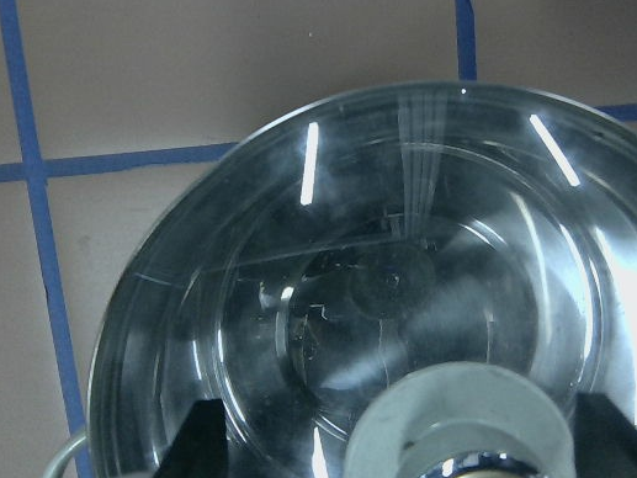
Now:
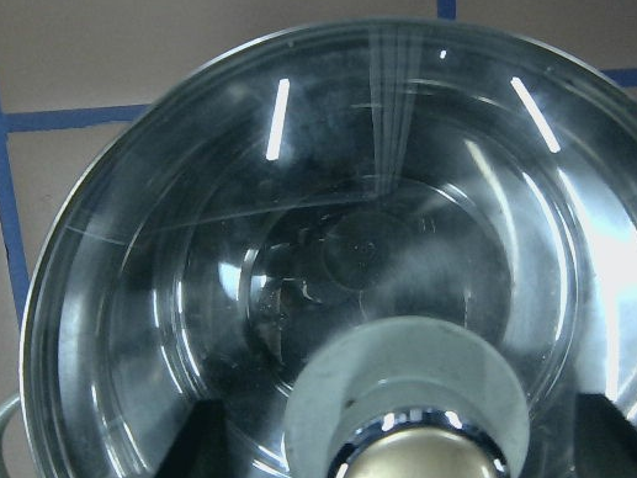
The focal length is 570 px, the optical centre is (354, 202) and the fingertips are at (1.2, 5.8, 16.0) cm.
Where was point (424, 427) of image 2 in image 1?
[483, 471]
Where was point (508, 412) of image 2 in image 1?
[556, 450]
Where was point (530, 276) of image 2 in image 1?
[556, 306]
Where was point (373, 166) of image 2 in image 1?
[403, 206]
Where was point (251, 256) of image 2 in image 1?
[288, 294]
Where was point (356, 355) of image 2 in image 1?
[413, 400]
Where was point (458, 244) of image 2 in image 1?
[486, 276]
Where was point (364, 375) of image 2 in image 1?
[420, 418]
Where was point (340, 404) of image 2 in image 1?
[399, 446]
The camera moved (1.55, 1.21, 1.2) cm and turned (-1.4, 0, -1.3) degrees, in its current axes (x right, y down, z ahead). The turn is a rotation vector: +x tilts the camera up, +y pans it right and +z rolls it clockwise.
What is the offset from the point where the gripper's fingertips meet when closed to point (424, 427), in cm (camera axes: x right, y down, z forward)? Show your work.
Match in image 1: (483, 471)
Lens distortion: small
Without the rotation = (483, 471) rotated by (1.4, 0, 1.3) degrees = (476, 457)
Shift in x = 476 - 424 = 52 px
Pixels from centre = 476 - 354 = 122 px
Depth = (focal length · move right - pixels from centre · move ahead) / shift = (570 · 1.55 - 122 · 1.2) / 52 = (883.5 - 146.4) / 52 = 737.1 / 52 = 14.2 cm
Right of the camera = (x - centre x) · depth / focal length = (424 - 354) · 14.2 / 570 = 1.7 cm
Down from the camera = (y - centre y) · depth / focal length = (427 - 202) · 14.2 / 570 = 5.6 cm
From the fingertips = (right, down, depth) - fingertips = (1.7, 5.6, 14.2) - (1.2, 5.8, 16.0) = (0.5, -0.2, -1.8) cm
Would the fingertips close on that exact spot? yes
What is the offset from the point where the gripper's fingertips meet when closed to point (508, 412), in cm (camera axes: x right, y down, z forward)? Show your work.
Match in image 1: (556, 450)
Lens distortion: small
Without the rotation = (556, 450) rotated by (1.4, 0, 1.3) degrees = (548, 438)
Shift in x = 548 - 508 = 40 px
Pixels from centre = 548 - 354 = 194 px
Depth = (focal length · move right - pixels from centre · move ahead) / shift = (570 · 1.55 - 194 · 1.2) / 40 = (883.5 - 232.8) / 40 = 650.7 / 40 = 16.3 cm
Right of the camera = (x - centre x) · depth / focal length = (508 - 354) · 16.3 / 570 = 4.4 cm
Down from the camera = (y - centre y) · depth / focal length = (412 - 202) · 16.3 / 570 = 6.0 cm
From the fingertips = (right, down, depth) - fingertips = (4.4, 6.0, 16.3) - (1.2, 5.8, 16.0) = (3.2, 0.2, 0.3) cm
Would the fingertips close on that exact spot? maybe
